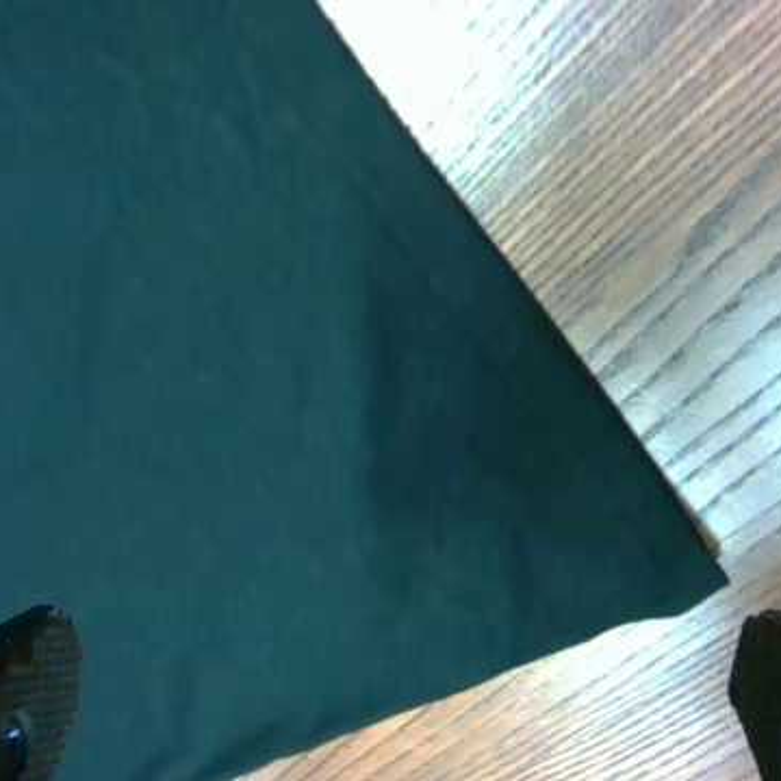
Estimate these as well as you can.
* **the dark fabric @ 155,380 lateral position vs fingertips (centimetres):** 7.7 to the left
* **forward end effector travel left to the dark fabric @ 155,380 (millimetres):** 124
